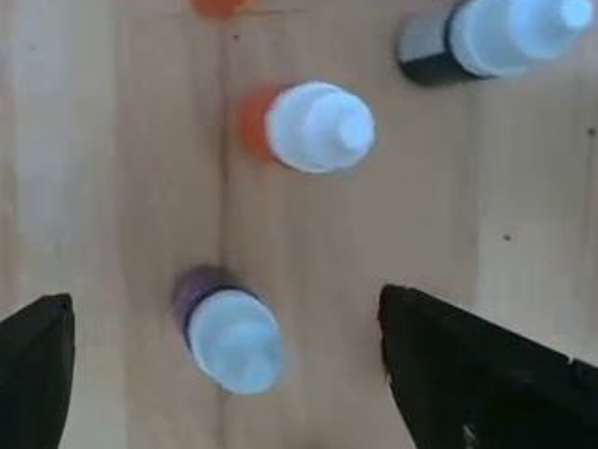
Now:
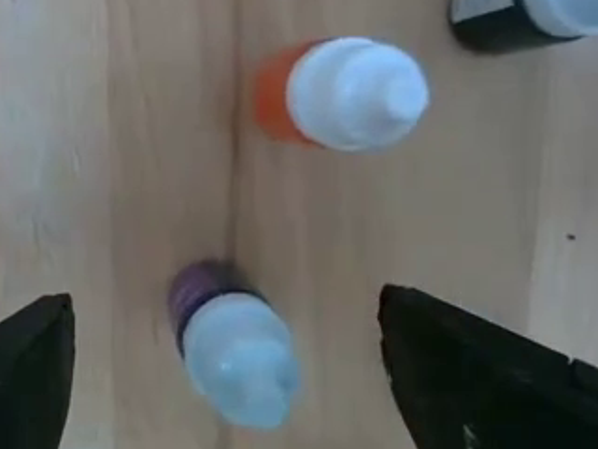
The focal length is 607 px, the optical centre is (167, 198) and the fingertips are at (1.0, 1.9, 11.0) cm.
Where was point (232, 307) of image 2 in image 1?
[227, 302]
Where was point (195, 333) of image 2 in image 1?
[197, 326]
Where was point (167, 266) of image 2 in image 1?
[168, 269]
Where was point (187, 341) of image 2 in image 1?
[192, 332]
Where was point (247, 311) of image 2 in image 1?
[240, 305]
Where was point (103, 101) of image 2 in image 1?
[111, 134]
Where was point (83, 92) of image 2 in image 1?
[94, 127]
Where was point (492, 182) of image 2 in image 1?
[440, 194]
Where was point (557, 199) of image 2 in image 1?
[494, 206]
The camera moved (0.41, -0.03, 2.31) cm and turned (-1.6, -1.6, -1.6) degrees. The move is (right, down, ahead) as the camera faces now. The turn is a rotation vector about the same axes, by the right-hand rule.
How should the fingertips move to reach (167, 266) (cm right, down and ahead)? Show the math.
Match in image 1: (168, 269)
Lens distortion: small
Without the rotation = (168, 269) rotated by (1.6, 1.6, 1.6) degrees = (183, 252)
Shift in x = 183 − 167 = 16 px
Pixels from centre = 183 − 167 = 16 px
Depth = (focal length × move right − pixels from centre × move ahead) ÷ shift = (607 × 0.41 − 16 × 2.31) ÷ 16 = (248.87 − 36.96) ÷ 16 = 211.91 ÷ 16 = 13.2 cm
Right of the camera = (x − centre x) × depth ÷ focal length = (167 − 167) × 13.2 ÷ 607 = 0.0 cm
Down from the camera = (y − centre y) × depth ÷ focal length = (266 − 198) × 13.2 ÷ 607 = 1.5 cm
Offset = (right, down, depth) − fingertips = (0.0, 1.5, 13.2) − (1.0, 1.9, 11.0) = (-1.0, -0.4, 2.2) cm
If I closed now, would that point be between the fingertips? no
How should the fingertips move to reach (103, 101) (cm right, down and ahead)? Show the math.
Match in image 1: (111, 134)
Lens distortion: small
Without the rotation = (111, 134) rotated by (1.6, 1.6, 1.6) degrees = (130, 116)
Shift in x = 130 − 103 = 27 px
Pixels from centre = 130 − 167 = -37 px
Depth = (focal length × move right − pixels from centre × move ahead) ÷ shift = (607 × 0.41 − (-37) × 2.31) ÷ 27 = (248.87 − (-85.47)) ÷ 27 = 334.34 ÷ 27 = 12.4 cm
Right of the camera = (x − centre x) × depth ÷ focal length = (103 − 167) × 12.4 ÷ 607 = -1.3 cm
Down from the camera = (y − centre y) × depth ÷ focal length = (101 − 198) × 12.4 ÷ 607 = -2.0 cm
Offset = (right, down, depth) − fingertips = (-1.3, -2.0, 12.4) − (1.0, 1.9, 11.0) = (-2.3, -3.9, 1.4) cm
If I closed now, would that point be between the fingertips? no
